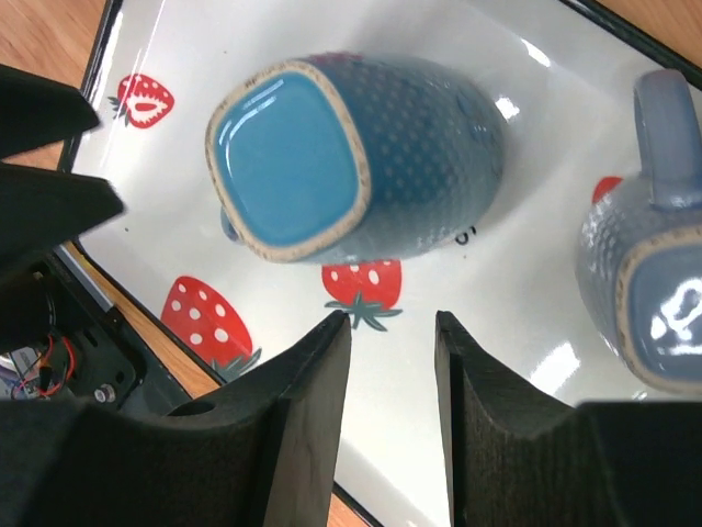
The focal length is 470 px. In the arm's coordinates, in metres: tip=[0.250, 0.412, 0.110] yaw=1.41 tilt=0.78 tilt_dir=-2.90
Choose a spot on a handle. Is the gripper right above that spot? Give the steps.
Handle: at (675, 165)
Where the gripper would land: (461, 275)
Offset right in the picture ≈ 0.077 m
Offset up in the picture ≈ 0.048 m
Picture right, in the arm's axes = (cos(yaw), sin(yaw)) = (cos(1.41), sin(1.41)) = (0.160, 0.987)
Picture up, in the arm's axes = (-sin(yaw), cos(yaw)) = (-0.987, 0.160)
Move = offset right × picture right + offset up × picture up = 0.077 × (0.160, 0.987) + 0.048 × (-0.987, 0.160) = (-0.035, 0.084) m
Target = tip + move = (0.250, 0.412) + (-0.035, 0.084) = (0.215, 0.496) m
Distance to move = √((-0.035)² + 0.084²) = 0.091 m
Lined up (within 0.02 m)? 0.091 ≥ 0.02, so no
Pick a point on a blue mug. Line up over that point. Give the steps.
Blue mug: at (354, 142)
Where the gripper would land: (461, 275)
Offset right in the picture ≈ 0.000 m
Offset up in the picture ≈ 0.054 m
Picture right, in the arm's axes = (cos(yaw), sin(yaw)) = (cos(1.41), sin(1.41)) = (0.160, 0.987)
Picture up, in the arm's axes = (-sin(yaw), cos(yaw)) = (-0.987, 0.160)
Move = offset right × picture right + offset up × picture up = 0.000 × (0.160, 0.987) + 0.054 × (-0.987, 0.160) = (-0.053, 0.009) m
Target = tip + move = (0.250, 0.412) + (-0.053, 0.009) = (0.197, 0.421) m
Distance to move = √((-0.053)² + 0.009²) = 0.054 m
Lined up to begin with (within 0.02 m)? 0.054 ≥ 0.02, so no
